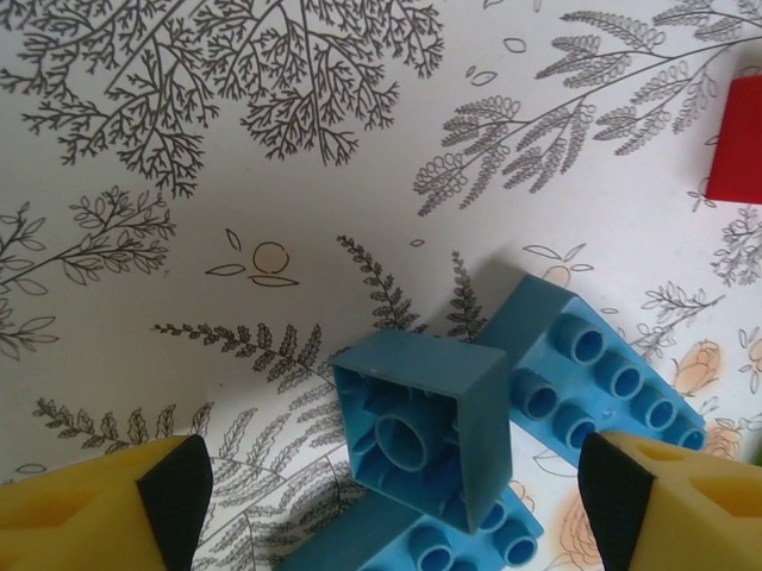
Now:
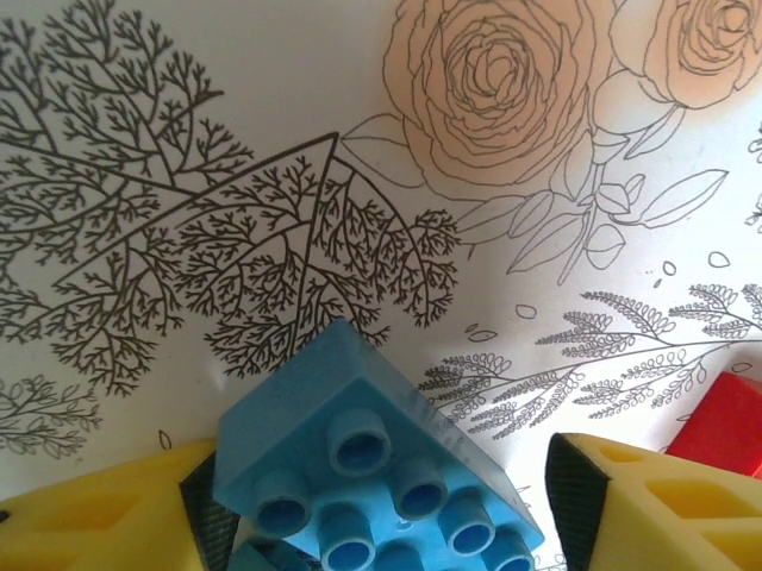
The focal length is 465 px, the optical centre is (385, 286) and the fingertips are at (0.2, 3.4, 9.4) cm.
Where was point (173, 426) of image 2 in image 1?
[237, 223]
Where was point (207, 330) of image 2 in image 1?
[241, 114]
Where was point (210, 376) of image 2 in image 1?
[255, 163]
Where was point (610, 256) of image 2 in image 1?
out of view
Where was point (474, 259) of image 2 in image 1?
[450, 0]
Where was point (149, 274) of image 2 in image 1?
[179, 66]
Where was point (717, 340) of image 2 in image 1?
[713, 45]
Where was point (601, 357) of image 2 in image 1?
[604, 83]
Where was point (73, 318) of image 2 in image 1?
[128, 122]
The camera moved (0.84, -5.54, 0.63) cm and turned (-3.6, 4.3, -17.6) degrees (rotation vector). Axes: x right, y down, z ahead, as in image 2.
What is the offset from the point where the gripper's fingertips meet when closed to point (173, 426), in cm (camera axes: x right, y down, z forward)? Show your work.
Match in image 1: (237, 223)
Lens distortion: small
With the camera's turn undone = (237, 223) rotated by (3.6, -4.3, 17.6) degrees = (228, 142)
Disparity in y = 142 - 426 = -284 px
Pixels from centre = 142 - 286 = -144 px
Depth = (focal length * move down - pixels from centre * move ahead) / disparity = (465 * (-5.54) - (-144) * 0.63) / (-284) = (-2576.1 - (-90.72)) / (-284) = -2485.38 / (-284) = 8.8 cm
Right of the camera = (x - centre x) * depth / focal length = (173 - 385) * 8.8 / 465 = -4.0 cm
Down from the camera = (y - centre y) * depth / focal length = (426 - 286) * 8.8 / 465 = 2.6 cm
From the fingertips = (right, down, depth) - fingertips = (-4.0, 2.6, 8.8) - (0.2, 3.4, 9.4) = (-4.2, -0.8, -0.6) cm
If I closed now, would that point be between the fingertips? maybe
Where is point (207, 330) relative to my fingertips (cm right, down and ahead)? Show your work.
Match in image 1: (241, 114)
Lens distortion: small
With the camera's turn undone = (241, 114) rotated by (3.6, -4.3, 17.6) degrees = (265, 33)
Disparity in y = 33 - 330 = -297 px
Pixels from centre = 33 - 286 = -253 px
Depth = (focal length * move down - pixels from centre * move ahead) / disparity = (465 * (-5.54) - (-253) * 0.63) / (-297) = (-2576.1 - (-159.39)) / (-297) = -2416.71 / (-297) = 8.1 cm
Right of the camera = (x - centre x) * depth / focal length = (207 - 385) * 8.1 / 465 = -3.1 cm
Down from the camera = (y - centre y) * depth / focal length = (330 - 286) * 8.1 / 465 = 0.8 cm
From the fingertips = (right, down, depth) - fingertips = (-3.1, 0.8, 8.1) - (0.2, 3.4, 9.4) = (-3.3, -2.6, -1.3) cm
If I closed now, would that point be between the fingertips? no
